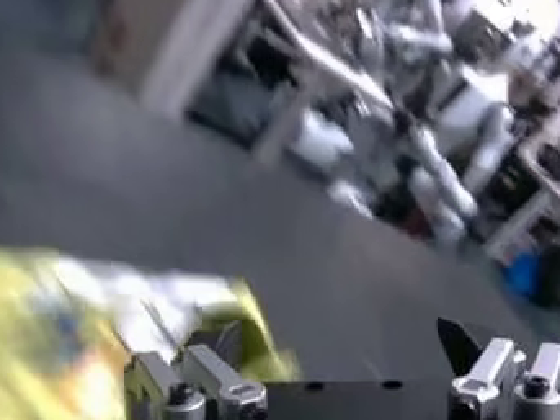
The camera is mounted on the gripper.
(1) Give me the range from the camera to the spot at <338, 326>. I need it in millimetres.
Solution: 515 millimetres
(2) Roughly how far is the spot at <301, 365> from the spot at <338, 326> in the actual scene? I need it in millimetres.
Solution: 89 millimetres
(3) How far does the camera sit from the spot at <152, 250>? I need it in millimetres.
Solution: 446 millimetres
